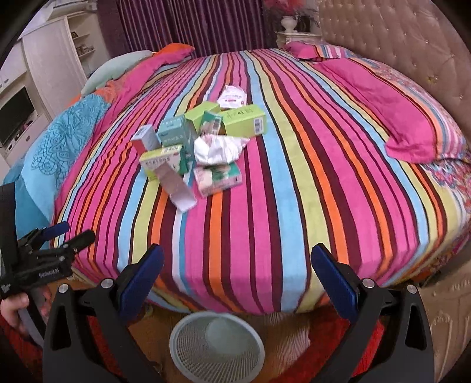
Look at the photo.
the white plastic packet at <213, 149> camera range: 26.1 cm
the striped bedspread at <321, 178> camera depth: 27.5 cm
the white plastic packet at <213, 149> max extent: 7.6 cm
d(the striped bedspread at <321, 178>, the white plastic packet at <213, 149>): 17.8 cm
